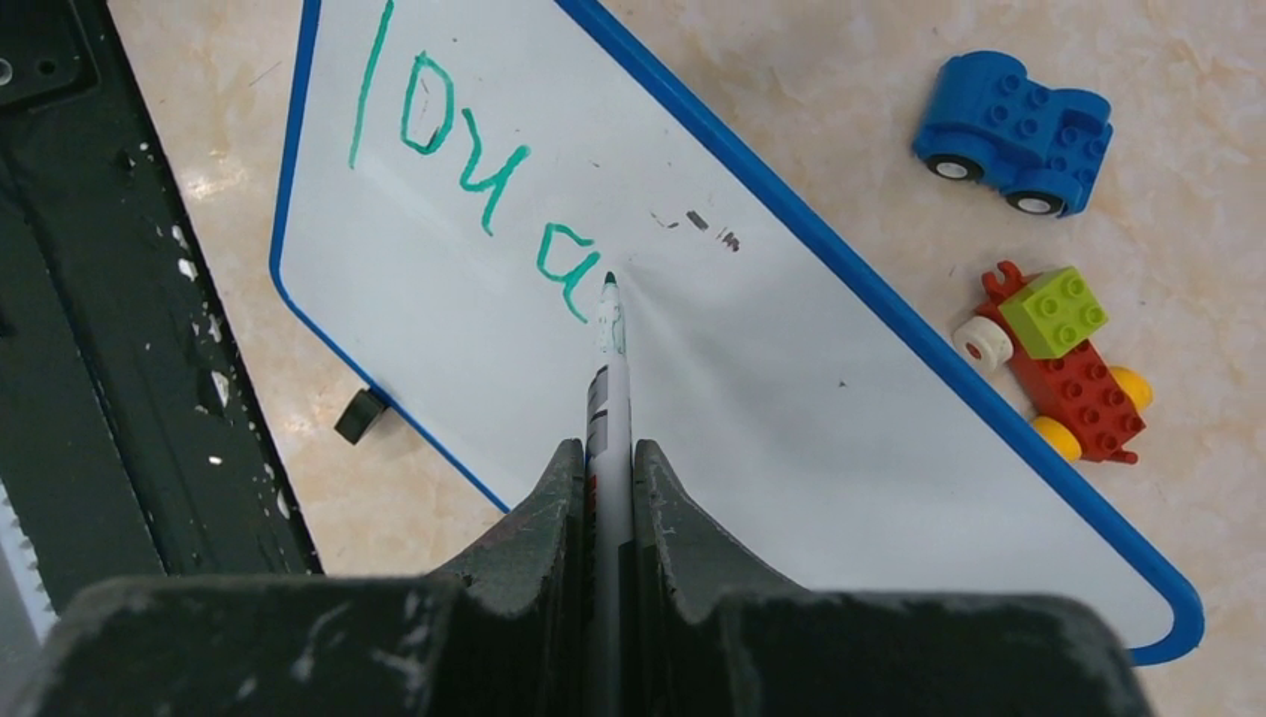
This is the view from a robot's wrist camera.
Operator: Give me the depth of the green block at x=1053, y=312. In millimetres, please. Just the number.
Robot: 296
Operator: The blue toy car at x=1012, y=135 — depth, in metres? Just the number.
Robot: 0.309
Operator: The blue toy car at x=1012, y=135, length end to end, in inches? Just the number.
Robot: 3.8
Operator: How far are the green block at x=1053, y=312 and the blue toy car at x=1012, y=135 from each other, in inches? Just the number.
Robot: 3.5
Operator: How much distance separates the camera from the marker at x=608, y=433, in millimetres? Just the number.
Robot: 132
